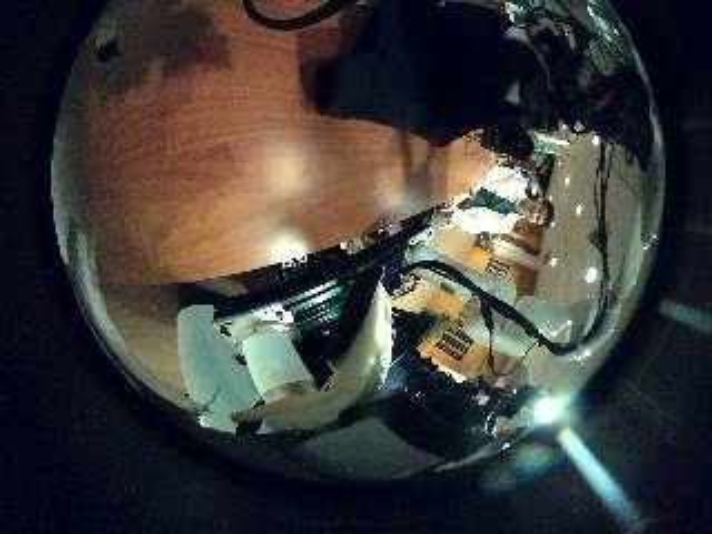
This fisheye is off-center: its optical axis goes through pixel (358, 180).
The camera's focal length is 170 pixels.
pixel [272, 225] z distance from camera = 15.3 centimetres
camera-nearest of pixel [290, 228] and pixel [239, 212] = pixel [239, 212]
measured distance pixel [370, 230] to pixel [239, 212] = 17.9 centimetres
